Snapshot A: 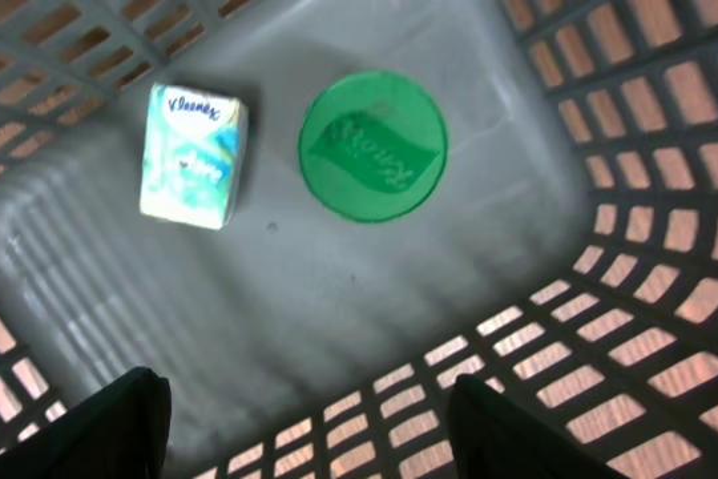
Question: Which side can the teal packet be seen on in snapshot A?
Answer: Left.

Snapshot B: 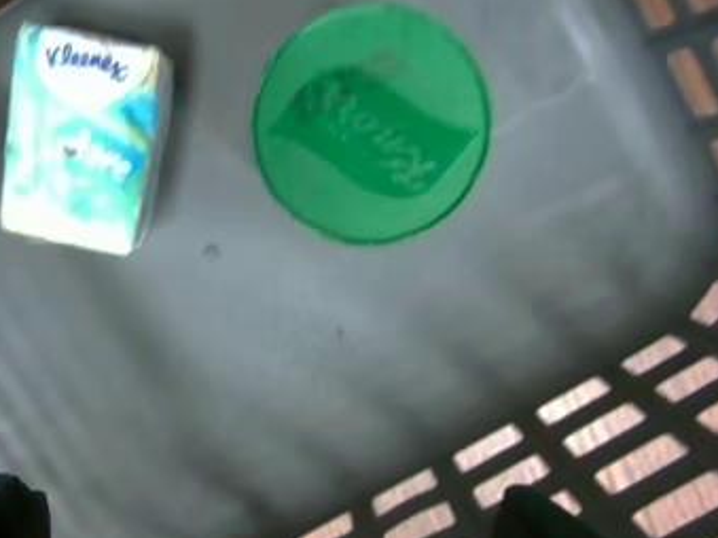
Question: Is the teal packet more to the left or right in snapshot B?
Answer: Left.

